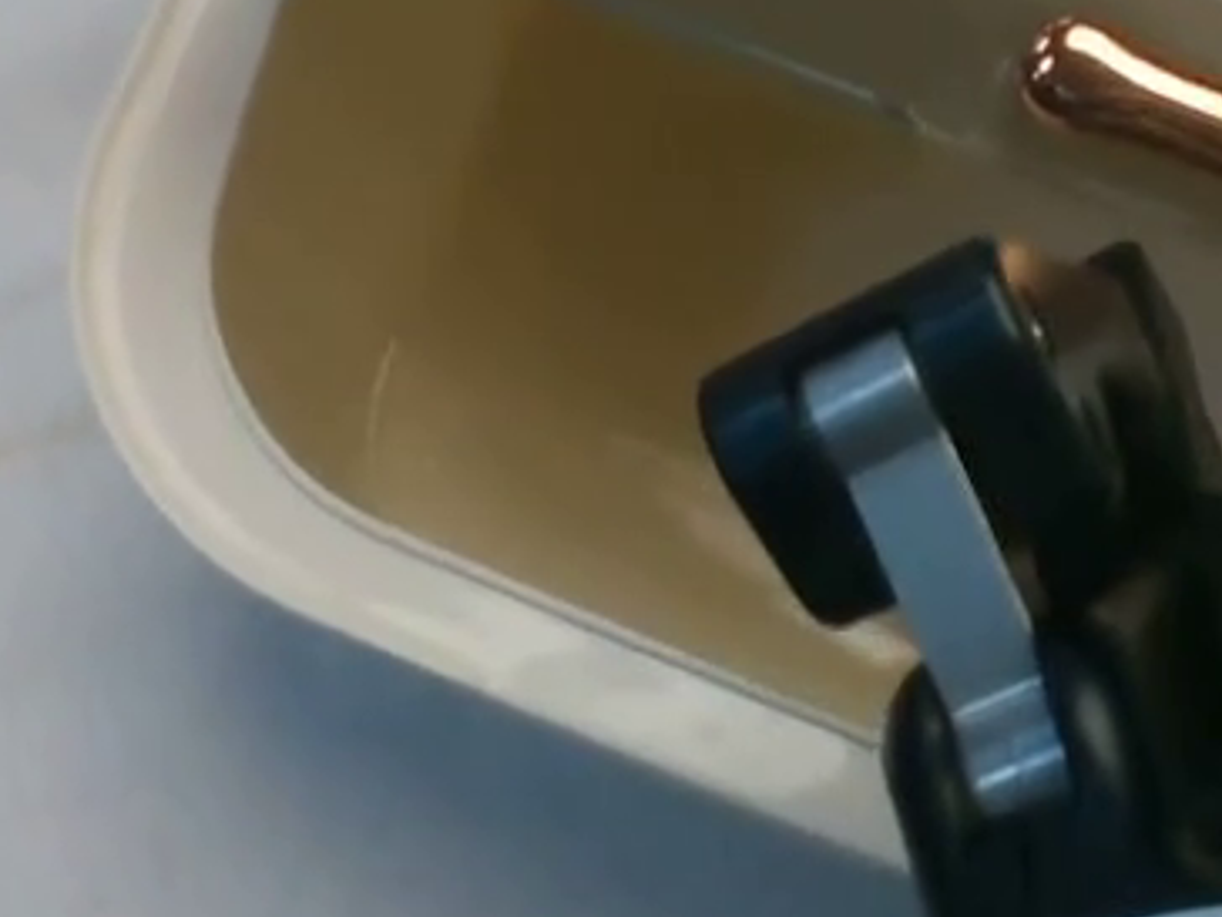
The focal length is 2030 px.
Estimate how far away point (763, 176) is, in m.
0.493
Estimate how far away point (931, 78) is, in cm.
29.0
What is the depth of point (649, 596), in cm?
47.9
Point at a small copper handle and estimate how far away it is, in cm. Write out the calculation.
Pixel: (1092, 82)
Edges: (1180, 159), (1210, 80)
Span in the image = √((1210 - 1180)² + (159 - 80)²) = 85 px
True span ≈ 1.1 cm
Distance from the camera = focal length · true span / span in the image = 2030 · 1.1 / 85 = 26.3 cm
